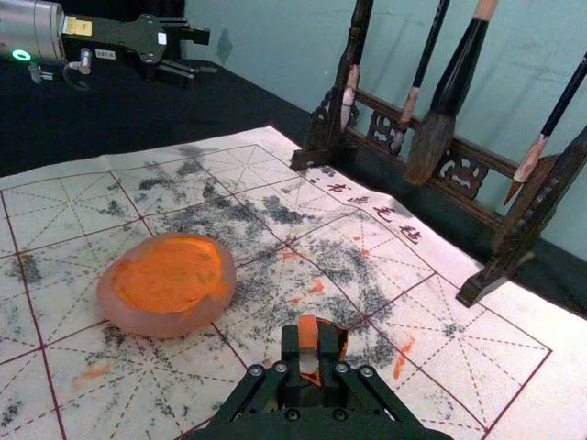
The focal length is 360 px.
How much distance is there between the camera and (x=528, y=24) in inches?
14.28

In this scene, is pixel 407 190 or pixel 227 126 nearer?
pixel 407 190

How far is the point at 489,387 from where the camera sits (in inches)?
9.41

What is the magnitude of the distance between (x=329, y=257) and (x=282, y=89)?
1.519 feet

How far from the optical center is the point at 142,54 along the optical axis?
362mm

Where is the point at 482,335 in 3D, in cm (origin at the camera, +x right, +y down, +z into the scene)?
(14.7, 8.9, 27.4)

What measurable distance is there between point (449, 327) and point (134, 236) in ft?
0.902

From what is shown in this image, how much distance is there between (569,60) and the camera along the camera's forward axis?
34.5cm

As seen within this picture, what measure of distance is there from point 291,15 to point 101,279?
55.2 cm

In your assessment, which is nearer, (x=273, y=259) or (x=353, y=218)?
(x=273, y=259)

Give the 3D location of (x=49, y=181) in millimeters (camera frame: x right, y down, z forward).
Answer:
(-250, -40, 369)

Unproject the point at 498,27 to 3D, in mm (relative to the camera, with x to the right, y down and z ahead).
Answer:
(223, -207, 384)

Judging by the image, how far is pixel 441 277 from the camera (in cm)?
32.4

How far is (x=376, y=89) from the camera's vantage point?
1.731 ft

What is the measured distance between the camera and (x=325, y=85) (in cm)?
59.9

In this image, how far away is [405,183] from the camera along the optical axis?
0.461 meters

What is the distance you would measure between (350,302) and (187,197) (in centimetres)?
20.4

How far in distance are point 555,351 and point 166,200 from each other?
1.188 feet

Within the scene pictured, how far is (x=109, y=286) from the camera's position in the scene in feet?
0.821

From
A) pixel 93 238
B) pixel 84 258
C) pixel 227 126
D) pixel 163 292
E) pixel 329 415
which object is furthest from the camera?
pixel 227 126

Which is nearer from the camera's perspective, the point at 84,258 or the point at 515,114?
the point at 84,258

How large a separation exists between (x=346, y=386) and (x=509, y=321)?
0.745ft

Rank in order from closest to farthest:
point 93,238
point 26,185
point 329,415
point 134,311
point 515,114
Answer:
point 329,415 → point 134,311 → point 93,238 → point 26,185 → point 515,114
